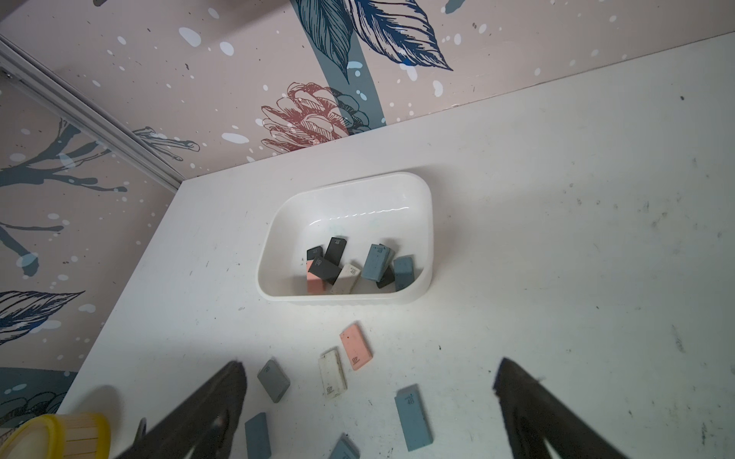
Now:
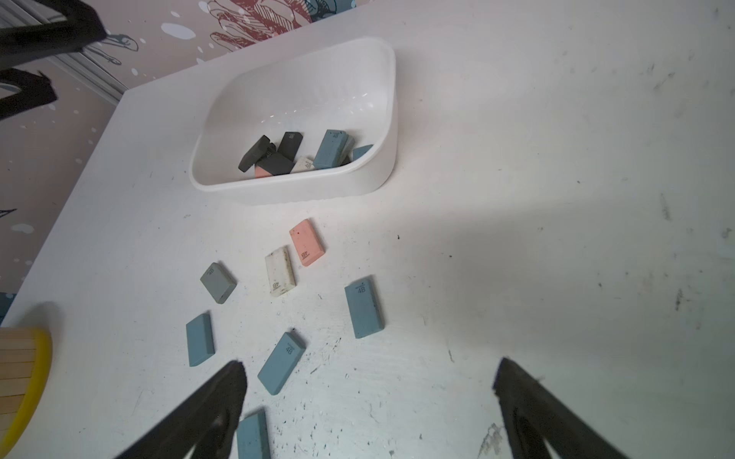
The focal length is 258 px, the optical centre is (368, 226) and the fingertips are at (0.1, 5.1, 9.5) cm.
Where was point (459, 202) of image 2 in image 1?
[493, 318]
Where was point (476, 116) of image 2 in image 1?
[500, 235]
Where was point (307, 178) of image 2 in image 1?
[360, 299]
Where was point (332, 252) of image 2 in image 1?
[379, 357]
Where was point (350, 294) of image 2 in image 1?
[400, 404]
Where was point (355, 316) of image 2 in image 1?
[406, 428]
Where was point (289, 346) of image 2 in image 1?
[345, 455]
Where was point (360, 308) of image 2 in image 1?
[410, 419]
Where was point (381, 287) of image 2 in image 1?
[427, 398]
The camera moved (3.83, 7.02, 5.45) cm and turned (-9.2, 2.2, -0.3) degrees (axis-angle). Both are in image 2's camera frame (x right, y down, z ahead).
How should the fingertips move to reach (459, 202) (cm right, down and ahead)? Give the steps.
Same point in image 1: (493, 318)
Lens distortion: small, but non-square pixels can throw off triangulation
Depth by eye ~ 24.8 cm
Right of the camera = (x - centre x) * depth / focal length = (459 - 368) * 24.8 / 258 = 8.7 cm
Down from the camera = (y - centre y) * depth / focal length = (202 - 226) * 24.8 / 258 = -2.3 cm
From the fingertips = (right, down, depth) - fingertips = (8.7, -2.3, 24.8) - (0.1, 5.1, 9.5) = (8.6, -7.4, 15.3) cm
If I closed now, would that point be between the fingertips? no
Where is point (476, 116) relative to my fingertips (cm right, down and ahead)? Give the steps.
Same point in image 1: (500, 235)
Lens distortion: small, but non-square pixels can throw off triangulation
Depth by eye ~ 27.6 cm
Right of the camera ~ 11.5 cm
Down from the camera ~ -11.1 cm
From the fingertips = (right, down, depth) - fingertips = (11.5, -11.1, 27.6) - (0.1, 5.1, 9.5) = (11.4, -16.2, 18.1) cm
If I closed now, would that point be between the fingertips? no
